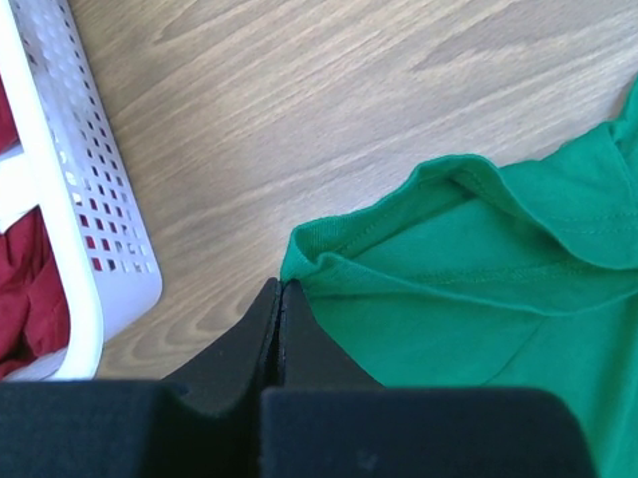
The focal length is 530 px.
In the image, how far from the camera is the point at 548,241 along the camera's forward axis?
0.728ft

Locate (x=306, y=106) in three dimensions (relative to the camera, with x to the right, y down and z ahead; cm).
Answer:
(-0.7, -7.1, 27.9)

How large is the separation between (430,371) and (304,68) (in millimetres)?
167

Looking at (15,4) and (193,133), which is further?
(193,133)

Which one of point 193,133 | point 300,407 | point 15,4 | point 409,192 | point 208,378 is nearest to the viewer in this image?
point 300,407

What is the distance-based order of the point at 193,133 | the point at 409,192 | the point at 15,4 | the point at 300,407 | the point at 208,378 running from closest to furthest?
the point at 300,407, the point at 208,378, the point at 409,192, the point at 15,4, the point at 193,133

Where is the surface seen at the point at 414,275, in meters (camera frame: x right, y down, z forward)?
(0.042, 0.016, 0.232)

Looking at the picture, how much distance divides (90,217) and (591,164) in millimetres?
222

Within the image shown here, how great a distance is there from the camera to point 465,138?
0.25 metres

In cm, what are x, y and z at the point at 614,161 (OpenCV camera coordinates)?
(12.2, -3.2, 21.8)

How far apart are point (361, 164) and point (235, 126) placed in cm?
7.7

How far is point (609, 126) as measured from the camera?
0.745ft

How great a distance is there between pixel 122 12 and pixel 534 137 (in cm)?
25.1

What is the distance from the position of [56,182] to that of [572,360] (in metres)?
0.23

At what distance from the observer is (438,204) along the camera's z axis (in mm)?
230

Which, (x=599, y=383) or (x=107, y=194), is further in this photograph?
(x=107, y=194)

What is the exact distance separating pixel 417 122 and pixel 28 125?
0.573 feet

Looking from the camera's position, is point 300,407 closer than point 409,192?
Yes

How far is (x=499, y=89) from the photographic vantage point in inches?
9.75

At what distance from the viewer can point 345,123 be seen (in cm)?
27.2

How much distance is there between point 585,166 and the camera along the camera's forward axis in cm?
22.2

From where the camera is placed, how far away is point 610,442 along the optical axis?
225mm

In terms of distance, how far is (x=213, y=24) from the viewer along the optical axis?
296 millimetres
